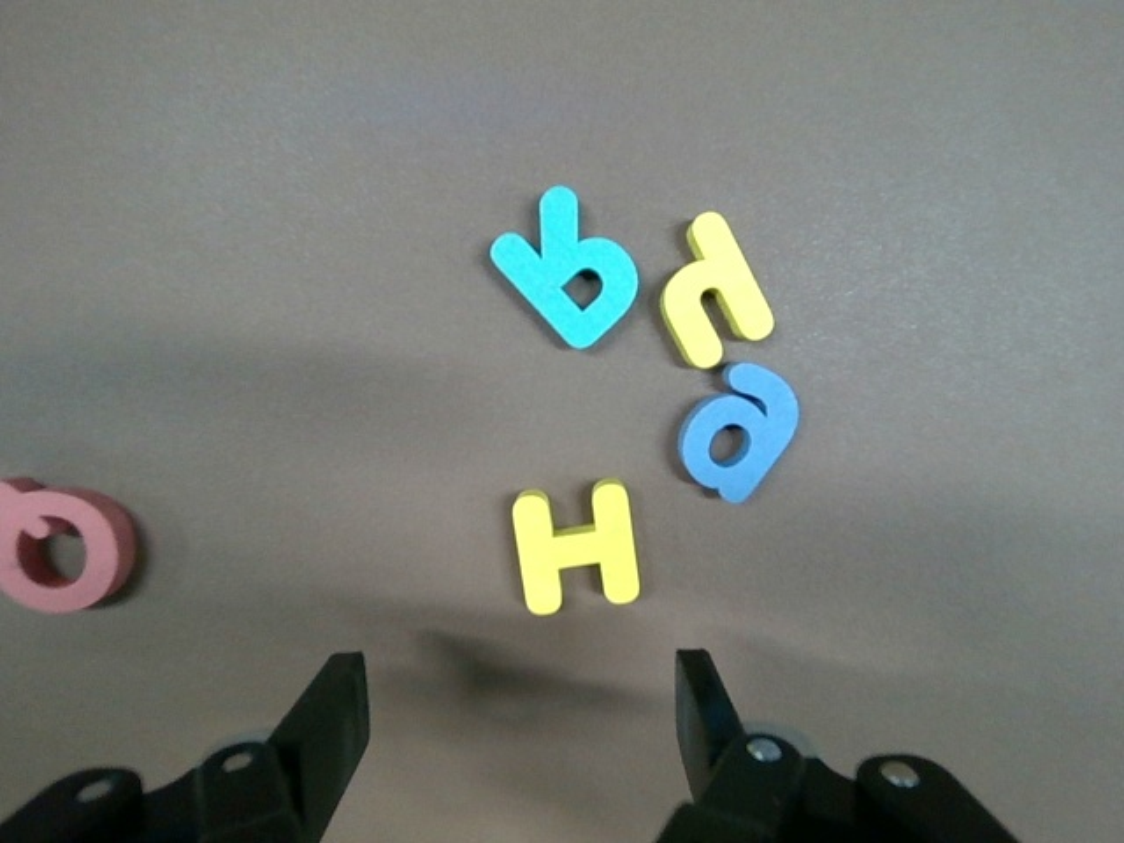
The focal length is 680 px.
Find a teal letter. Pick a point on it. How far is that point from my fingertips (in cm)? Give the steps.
Where the fingertips would meet: pixel (521, 671), depth ≈ 16.4 cm
Teal letter: pixel (566, 269), depth ≈ 16.5 cm
Ahead = object depth - fingertip depth = 16.5 - 16.4 = 0.1 cm
Right of the fingertips ≈ 1.1 cm
Down from the fingertips ≈ -9.7 cm
Total distance = sqrt(ahead^2 + right^2 + down^2) = sqrt(0.1^2 + 1.1^2 + (-9.7)^2) = 9.8 cm
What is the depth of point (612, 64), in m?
0.167
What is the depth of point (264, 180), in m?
0.168
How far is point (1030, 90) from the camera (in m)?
0.170
